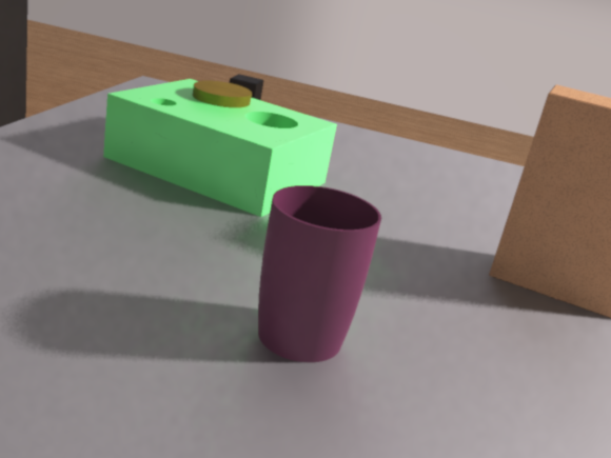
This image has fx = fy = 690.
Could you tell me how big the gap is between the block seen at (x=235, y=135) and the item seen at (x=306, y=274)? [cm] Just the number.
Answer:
12.2
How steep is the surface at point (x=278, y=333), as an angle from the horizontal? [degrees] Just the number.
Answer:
83
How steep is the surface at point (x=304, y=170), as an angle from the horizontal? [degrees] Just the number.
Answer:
90
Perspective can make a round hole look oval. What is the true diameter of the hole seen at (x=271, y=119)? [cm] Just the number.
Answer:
4.2
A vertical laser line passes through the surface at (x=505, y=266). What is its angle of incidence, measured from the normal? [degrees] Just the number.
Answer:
90
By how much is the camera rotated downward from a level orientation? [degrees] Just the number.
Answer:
24
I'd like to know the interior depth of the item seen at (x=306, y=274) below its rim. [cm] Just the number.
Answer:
6.7
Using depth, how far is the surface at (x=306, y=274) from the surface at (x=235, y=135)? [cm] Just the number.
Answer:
19.4
